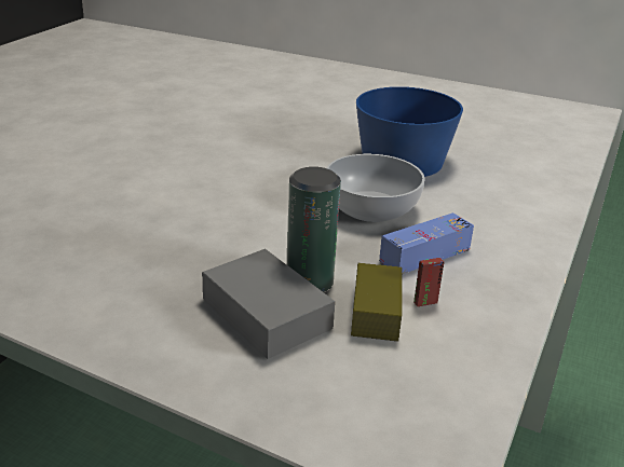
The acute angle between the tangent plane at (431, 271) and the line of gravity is 0°.
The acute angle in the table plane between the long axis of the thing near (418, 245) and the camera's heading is 54°.
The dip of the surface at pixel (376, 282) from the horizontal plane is 0°.
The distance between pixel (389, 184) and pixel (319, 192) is 29 centimeters.
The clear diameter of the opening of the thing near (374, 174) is 12 centimeters.
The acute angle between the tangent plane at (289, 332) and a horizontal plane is 90°.
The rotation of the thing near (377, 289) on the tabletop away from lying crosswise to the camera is 84°.
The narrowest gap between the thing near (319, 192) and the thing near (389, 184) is 11 centimeters.
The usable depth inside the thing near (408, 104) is 9 centimeters.
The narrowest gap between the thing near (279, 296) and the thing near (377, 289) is 2 centimeters.
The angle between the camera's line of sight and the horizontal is 31°.
